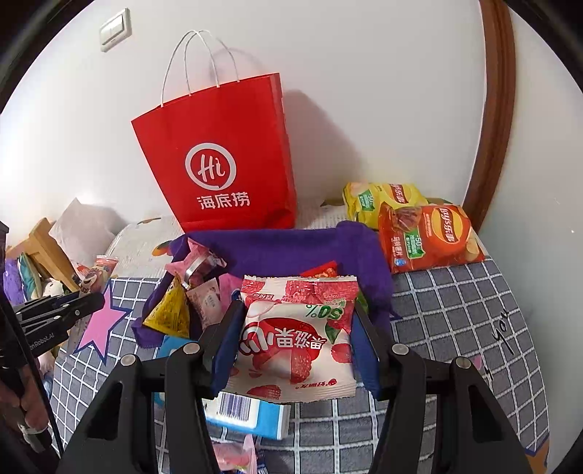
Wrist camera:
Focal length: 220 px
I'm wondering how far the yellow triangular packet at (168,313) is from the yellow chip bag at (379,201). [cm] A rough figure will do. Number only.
38

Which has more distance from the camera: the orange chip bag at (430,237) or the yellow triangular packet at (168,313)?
orange chip bag

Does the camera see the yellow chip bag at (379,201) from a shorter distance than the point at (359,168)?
Yes

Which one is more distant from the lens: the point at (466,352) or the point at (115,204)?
point at (115,204)

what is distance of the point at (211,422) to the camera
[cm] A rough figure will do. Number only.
16

